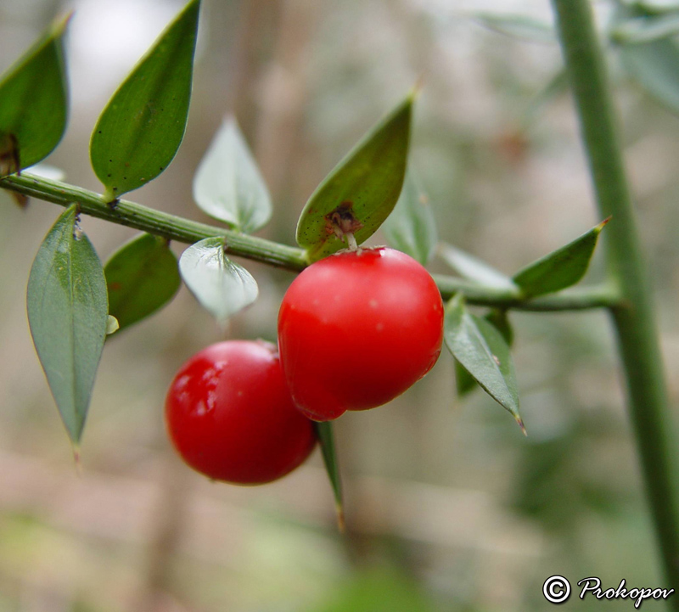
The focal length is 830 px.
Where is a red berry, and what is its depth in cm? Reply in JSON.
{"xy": [358, 330], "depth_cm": 6.0}
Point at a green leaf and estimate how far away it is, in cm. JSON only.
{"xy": [69, 317], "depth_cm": 6.0}
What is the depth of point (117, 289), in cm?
7.6
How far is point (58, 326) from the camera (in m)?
0.06
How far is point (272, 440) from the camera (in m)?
0.08
